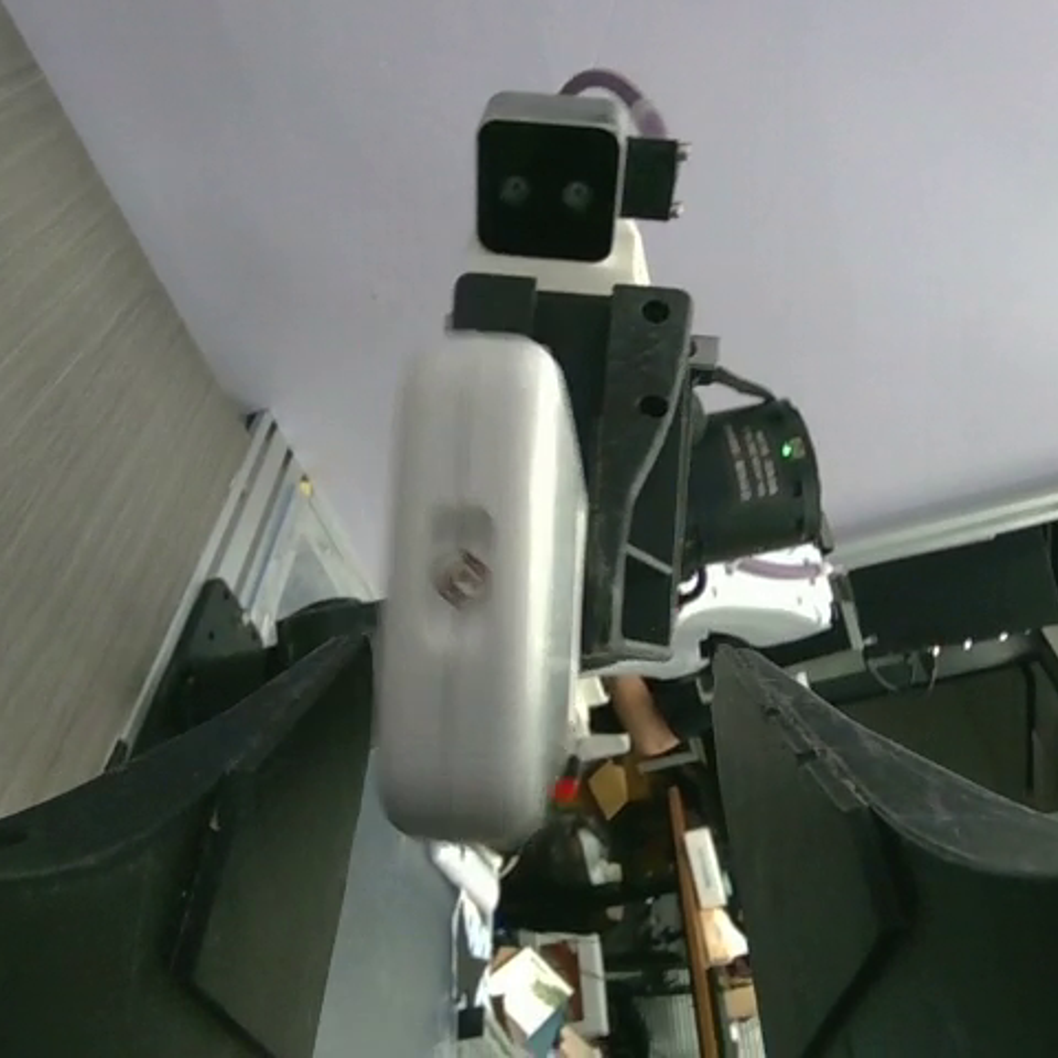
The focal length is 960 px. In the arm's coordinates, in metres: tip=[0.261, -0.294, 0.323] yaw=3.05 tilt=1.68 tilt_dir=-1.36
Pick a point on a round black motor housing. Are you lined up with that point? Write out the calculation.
Round black motor housing: at (752, 494)
Spot straight below the gripper: left of the image
Gap right in the image ≈ 0.093 m
Gap up in the image ≈ 0.178 m
Image right, in the arm's axes = (cos(yaw), sin(yaw)) = (cos(3.05), sin(3.05)) = (-0.996, 0.091)
Image up, in the arm's axes = (-sin(yaw), cos(yaw)) = (-0.091, -0.996)
Move = gap right × image right + gap up × image up = 0.093 × (-0.996, 0.091) + 0.178 × (-0.091, -0.996) = (-0.109, -0.169) m
Target = tip + move = (0.261, -0.294) + (-0.109, -0.169) = (0.152, -0.463) m
Distance to move = √((-0.109)² + (-0.169)²) = 0.201 m
Lined up (within 0.02 m)? 0.201 ≥ 0.02, so no
